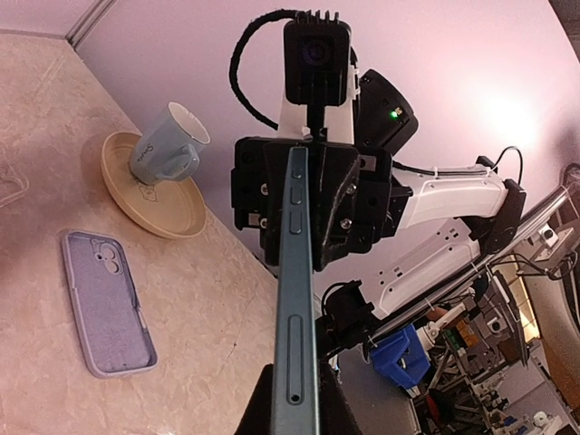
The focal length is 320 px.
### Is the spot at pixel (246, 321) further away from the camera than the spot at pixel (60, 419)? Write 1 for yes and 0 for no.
1

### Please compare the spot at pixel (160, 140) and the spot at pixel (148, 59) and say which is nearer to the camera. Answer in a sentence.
The spot at pixel (160, 140) is nearer.

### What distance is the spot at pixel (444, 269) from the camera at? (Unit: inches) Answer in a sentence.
Its depth is about 17.4 in.

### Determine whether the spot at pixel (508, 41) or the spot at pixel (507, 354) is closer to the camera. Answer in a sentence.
That would be the spot at pixel (508, 41).

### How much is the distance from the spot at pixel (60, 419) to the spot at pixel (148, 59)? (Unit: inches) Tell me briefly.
Somewhere around 25.2 in.

